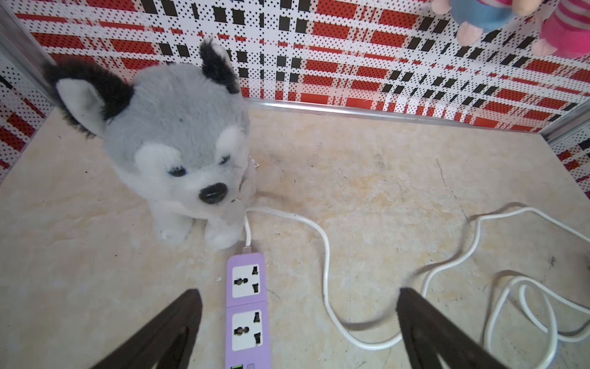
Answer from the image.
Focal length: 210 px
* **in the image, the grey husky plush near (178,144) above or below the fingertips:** above
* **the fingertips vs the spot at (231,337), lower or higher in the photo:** higher
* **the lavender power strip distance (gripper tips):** 19.3 cm
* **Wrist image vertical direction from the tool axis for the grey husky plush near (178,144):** up
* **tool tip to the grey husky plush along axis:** 7.5 cm
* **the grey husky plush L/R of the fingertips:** left
